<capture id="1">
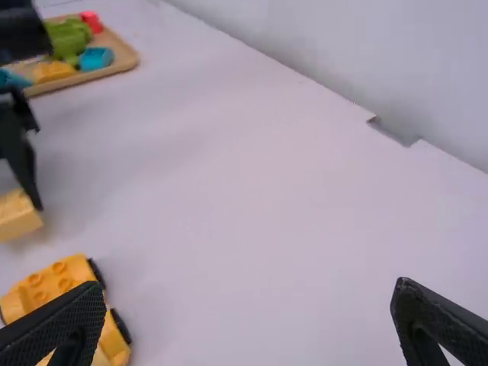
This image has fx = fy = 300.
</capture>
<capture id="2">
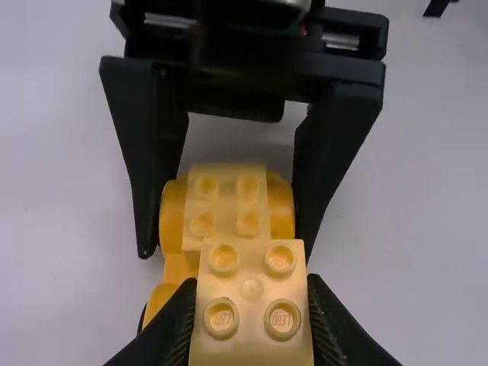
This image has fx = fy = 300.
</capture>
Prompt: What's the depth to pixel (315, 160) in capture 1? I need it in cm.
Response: 34.5 cm

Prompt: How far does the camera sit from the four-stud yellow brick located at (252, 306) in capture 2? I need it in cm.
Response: 8.1 cm

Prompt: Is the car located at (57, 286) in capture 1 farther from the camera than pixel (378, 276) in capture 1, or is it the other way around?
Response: pixel (378, 276) in capture 1

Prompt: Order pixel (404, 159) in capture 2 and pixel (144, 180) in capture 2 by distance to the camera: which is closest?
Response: pixel (144, 180) in capture 2

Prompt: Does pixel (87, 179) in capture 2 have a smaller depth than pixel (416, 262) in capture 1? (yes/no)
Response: yes

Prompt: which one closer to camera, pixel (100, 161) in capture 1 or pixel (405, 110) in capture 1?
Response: pixel (100, 161) in capture 1

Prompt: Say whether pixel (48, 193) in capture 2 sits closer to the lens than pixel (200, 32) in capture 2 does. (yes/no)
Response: no

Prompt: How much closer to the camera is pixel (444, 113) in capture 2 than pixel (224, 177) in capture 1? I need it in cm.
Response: 11.5 cm

